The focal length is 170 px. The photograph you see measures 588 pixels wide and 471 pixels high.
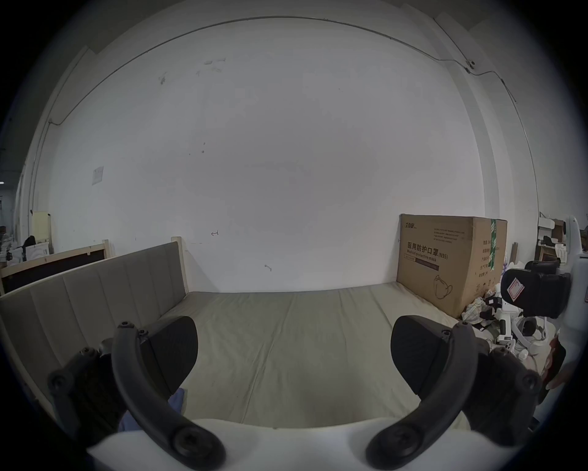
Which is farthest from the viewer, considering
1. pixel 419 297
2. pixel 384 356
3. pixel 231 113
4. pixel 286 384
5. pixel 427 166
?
pixel 427 166

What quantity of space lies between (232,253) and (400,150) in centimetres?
137.3

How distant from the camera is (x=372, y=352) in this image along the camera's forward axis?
0.487m

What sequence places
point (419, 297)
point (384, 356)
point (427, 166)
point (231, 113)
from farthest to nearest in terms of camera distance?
point (427, 166)
point (231, 113)
point (419, 297)
point (384, 356)

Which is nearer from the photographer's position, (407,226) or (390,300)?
(390,300)

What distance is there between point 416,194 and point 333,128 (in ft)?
2.527

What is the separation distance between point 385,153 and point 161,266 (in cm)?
156.3

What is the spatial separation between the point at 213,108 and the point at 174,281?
116.8 cm

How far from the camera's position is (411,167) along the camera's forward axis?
3.407 ft

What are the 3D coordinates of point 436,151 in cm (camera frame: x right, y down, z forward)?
(120.2, -72.0, 103.1)

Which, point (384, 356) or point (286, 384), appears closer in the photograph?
point (286, 384)

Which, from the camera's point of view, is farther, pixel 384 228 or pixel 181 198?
pixel 384 228

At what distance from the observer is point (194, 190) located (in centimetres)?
97.3

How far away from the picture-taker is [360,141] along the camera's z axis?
39.40 inches

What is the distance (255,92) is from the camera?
3.002 ft

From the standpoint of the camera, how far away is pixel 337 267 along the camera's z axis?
1086 millimetres

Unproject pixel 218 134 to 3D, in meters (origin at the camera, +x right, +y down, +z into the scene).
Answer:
(-0.493, -0.663, 0.939)

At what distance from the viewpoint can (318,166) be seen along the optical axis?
100.7cm

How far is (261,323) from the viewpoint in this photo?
2.358 ft

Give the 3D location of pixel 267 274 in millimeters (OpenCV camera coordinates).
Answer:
(-166, 236, 1063)

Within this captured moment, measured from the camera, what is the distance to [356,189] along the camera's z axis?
1.040 metres

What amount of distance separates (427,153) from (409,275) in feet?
3.212

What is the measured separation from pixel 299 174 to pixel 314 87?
0.695 meters
